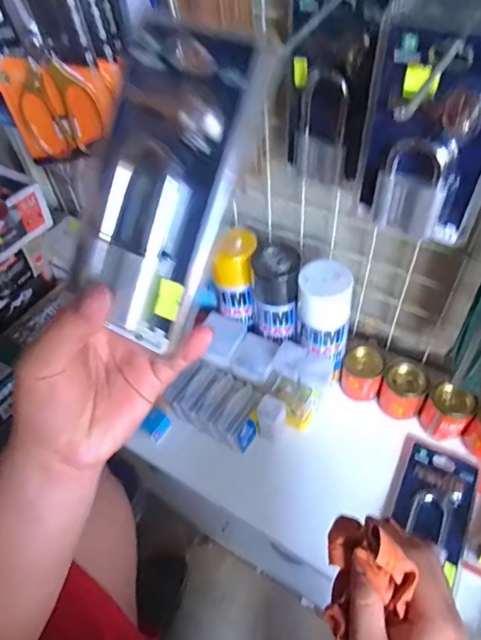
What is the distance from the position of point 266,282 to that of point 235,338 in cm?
11.6

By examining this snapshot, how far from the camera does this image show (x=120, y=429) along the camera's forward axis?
28.3cm

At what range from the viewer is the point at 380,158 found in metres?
0.336

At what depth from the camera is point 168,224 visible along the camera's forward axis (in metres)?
0.248

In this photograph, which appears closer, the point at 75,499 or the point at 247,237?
the point at 75,499

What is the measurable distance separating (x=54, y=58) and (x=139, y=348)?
0.376m

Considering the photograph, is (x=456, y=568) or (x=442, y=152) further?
(x=456, y=568)

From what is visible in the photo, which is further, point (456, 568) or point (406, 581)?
point (456, 568)

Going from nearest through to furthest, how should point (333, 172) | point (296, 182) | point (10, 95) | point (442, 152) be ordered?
point (442, 152) → point (333, 172) → point (10, 95) → point (296, 182)

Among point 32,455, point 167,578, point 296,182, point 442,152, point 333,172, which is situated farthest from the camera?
point 167,578

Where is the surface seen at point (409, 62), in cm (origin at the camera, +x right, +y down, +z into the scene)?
(10.7, -16.3, 28.8)

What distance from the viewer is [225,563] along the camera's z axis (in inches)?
34.60

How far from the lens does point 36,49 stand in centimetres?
47.1

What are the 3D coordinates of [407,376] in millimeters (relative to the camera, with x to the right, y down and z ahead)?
(220, 75, 598)

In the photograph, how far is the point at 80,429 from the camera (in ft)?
0.905

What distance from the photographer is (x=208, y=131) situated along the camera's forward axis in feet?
0.767

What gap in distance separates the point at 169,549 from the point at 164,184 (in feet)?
2.762

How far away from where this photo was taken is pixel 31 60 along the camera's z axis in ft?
1.552

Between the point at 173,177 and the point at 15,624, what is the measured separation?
1.103 feet

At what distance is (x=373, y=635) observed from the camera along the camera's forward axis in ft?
1.044

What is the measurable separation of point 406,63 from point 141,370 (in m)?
0.258

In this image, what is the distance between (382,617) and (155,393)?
0.228m

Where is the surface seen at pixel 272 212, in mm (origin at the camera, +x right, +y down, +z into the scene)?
(43, -144, 612)
